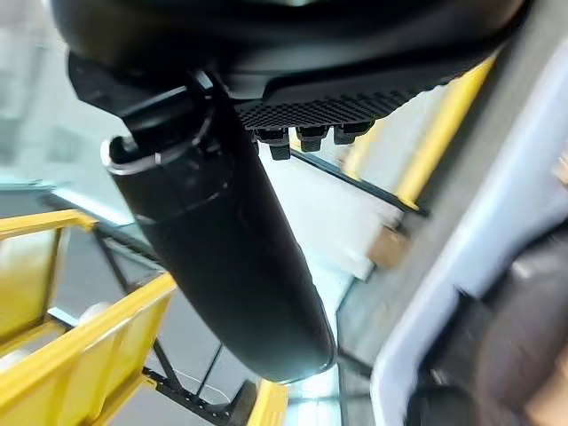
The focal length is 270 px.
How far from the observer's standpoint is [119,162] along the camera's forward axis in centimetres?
5.5

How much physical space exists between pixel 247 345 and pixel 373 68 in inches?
3.08

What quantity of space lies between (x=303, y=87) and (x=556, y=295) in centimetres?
33.5

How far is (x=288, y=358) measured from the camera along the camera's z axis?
0.281ft

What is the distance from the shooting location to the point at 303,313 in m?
0.08

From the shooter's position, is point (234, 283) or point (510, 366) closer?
point (234, 283)

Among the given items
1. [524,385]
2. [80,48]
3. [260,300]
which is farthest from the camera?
[524,385]

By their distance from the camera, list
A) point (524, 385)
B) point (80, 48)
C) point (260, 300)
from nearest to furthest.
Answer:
point (80, 48) → point (260, 300) → point (524, 385)

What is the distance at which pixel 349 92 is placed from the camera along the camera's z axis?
6.1 cm

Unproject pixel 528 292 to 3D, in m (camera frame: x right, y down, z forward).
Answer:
(0.262, 0.076, 0.279)

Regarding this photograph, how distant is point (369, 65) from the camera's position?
5.3 cm

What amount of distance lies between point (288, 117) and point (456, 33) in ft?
0.13

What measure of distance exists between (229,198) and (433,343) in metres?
0.42

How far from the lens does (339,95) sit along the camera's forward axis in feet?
0.20

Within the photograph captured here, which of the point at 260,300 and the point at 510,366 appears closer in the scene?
the point at 260,300

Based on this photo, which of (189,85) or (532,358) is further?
(532,358)

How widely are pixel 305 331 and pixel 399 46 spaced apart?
7.6 cm

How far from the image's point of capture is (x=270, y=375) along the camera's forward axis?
89 mm

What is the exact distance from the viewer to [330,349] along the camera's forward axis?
9.4cm

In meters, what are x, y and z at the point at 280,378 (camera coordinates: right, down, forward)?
(-0.001, 0.054, 0.090)

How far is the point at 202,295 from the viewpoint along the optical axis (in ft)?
0.22

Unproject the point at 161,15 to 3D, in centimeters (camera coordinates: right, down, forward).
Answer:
(-2.0, -3.4, 4.3)

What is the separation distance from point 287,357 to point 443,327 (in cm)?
37.4
